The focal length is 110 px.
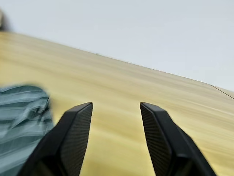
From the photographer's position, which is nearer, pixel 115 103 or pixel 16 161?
pixel 16 161

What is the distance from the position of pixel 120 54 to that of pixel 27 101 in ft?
1.667

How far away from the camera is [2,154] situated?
12.8 cm

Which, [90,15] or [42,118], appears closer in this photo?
[42,118]

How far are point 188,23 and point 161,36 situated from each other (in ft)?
0.401

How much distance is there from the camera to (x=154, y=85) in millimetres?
428

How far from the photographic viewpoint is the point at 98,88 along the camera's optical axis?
0.321m

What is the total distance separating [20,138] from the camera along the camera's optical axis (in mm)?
149

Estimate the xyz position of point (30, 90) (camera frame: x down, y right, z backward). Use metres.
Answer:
(-0.009, -0.175, -0.223)

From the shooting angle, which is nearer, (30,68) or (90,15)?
(30,68)

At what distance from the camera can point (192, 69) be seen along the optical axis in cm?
60.1

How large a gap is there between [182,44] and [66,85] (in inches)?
22.50

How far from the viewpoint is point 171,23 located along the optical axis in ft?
1.703

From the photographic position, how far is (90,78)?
359mm

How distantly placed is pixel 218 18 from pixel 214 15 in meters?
0.023

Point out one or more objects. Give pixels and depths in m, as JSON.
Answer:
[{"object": "t-shirt", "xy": [22, 121], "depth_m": 0.168}]

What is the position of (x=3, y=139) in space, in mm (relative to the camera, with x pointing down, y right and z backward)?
(58, -150, -143)

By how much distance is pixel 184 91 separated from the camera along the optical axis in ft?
1.467
